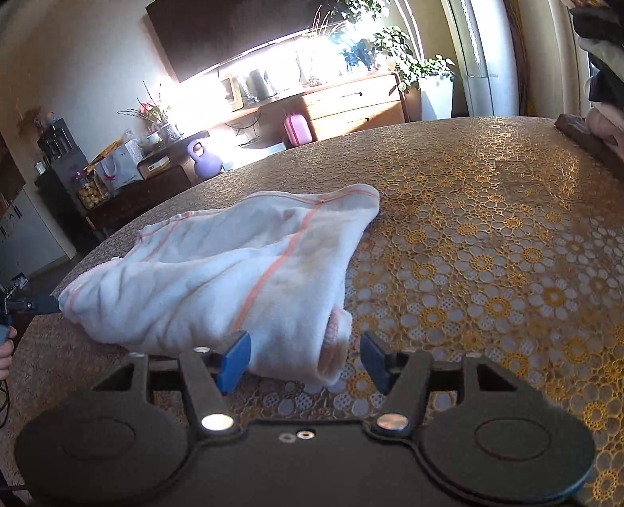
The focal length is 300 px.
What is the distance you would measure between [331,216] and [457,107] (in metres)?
1.67

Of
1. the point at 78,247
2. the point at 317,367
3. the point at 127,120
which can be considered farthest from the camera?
the point at 78,247

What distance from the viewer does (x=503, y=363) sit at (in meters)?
0.14

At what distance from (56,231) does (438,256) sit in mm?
3246

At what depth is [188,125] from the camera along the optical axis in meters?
1.73

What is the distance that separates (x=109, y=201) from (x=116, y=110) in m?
0.72

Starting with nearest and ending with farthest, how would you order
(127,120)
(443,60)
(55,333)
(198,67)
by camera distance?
(55,333) < (443,60) < (198,67) < (127,120)

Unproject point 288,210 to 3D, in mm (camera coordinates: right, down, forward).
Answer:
(-25, -47, 322)

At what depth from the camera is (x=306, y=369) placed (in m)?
0.16

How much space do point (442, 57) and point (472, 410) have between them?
1785mm

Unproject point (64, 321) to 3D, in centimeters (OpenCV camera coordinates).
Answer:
(-42.9, 11.2, 37.0)

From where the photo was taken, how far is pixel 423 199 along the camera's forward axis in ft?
0.99

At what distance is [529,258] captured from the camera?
19.3 centimetres

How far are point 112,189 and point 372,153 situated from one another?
203.7cm

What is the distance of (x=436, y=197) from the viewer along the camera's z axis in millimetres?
297

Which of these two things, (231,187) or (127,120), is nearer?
(231,187)

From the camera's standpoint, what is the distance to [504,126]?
15.78 inches

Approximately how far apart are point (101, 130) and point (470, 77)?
261.5cm

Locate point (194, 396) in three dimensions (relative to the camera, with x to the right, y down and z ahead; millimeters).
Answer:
(-30, 36, 64)

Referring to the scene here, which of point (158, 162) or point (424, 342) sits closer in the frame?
point (424, 342)

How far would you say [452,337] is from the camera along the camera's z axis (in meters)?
0.17

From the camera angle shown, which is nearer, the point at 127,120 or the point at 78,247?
the point at 127,120

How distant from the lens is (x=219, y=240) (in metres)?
0.34
